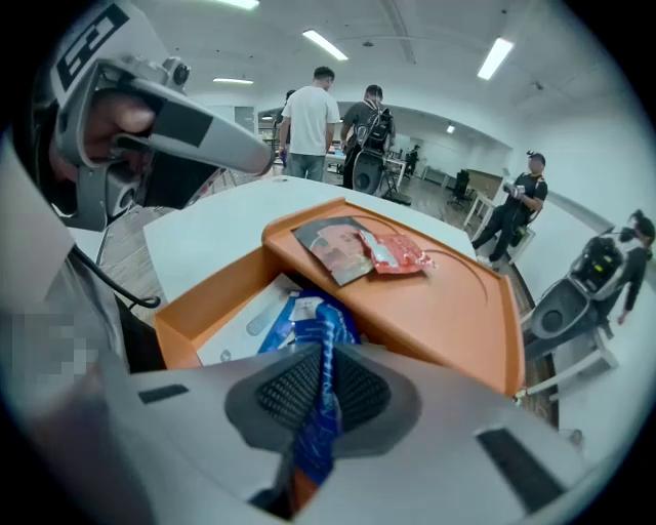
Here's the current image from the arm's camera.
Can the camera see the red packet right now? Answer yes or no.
yes
